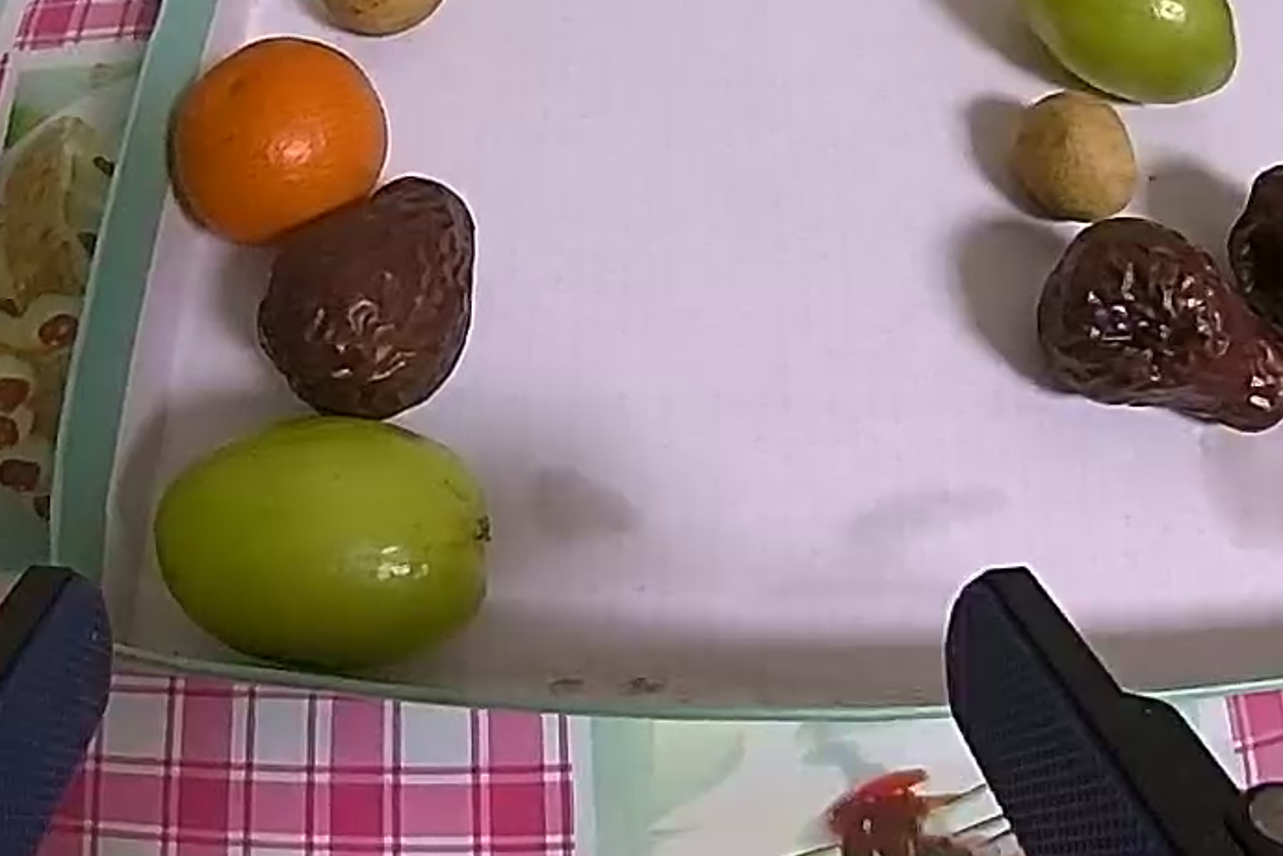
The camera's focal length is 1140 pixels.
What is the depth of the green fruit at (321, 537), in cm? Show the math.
True size ≈ 3.7 cm
Endpoints: (321, 418), (321, 669)
Size in the image = 669 - 418 = 251 px
Depth = focal length · true size / size in the image = 1140 · 3.7 / 251 = 16.8 cm
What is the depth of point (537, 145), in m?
0.22
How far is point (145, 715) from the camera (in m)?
0.18
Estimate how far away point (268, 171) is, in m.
0.19
